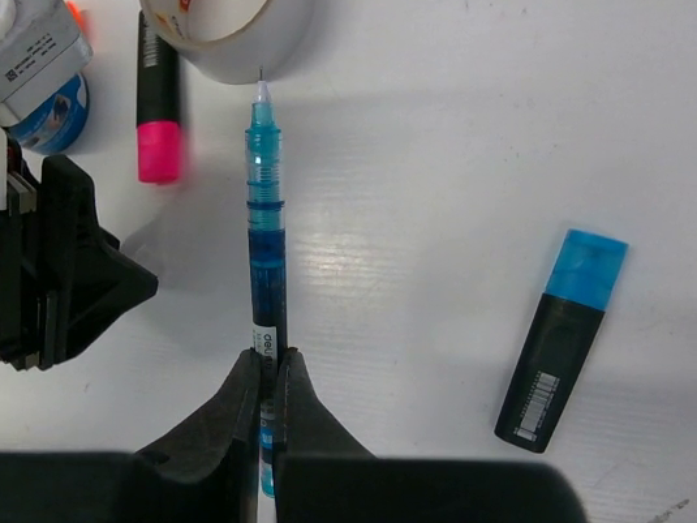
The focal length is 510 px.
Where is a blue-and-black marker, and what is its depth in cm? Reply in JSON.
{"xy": [586, 269], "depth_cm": 23.2}
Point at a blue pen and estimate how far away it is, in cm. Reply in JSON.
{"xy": [269, 271], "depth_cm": 13.1}
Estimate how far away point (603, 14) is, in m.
0.241
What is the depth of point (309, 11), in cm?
27.8
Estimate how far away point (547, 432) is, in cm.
23.8
